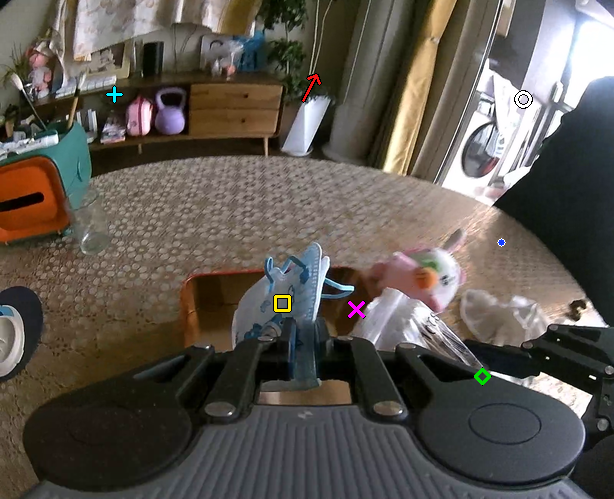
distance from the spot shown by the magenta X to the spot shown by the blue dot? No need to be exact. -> 491 millimeters
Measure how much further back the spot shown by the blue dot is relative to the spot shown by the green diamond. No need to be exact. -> 501 millimeters
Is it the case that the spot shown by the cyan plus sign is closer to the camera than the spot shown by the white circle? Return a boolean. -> true
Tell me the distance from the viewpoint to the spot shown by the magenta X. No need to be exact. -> 305 millimeters
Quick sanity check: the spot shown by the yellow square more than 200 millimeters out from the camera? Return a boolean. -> false
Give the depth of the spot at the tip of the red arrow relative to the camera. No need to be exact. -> 1536 millimeters
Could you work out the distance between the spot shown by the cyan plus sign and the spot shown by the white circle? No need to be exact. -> 2856 millimeters
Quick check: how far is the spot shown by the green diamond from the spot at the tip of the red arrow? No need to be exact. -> 1873 millimeters
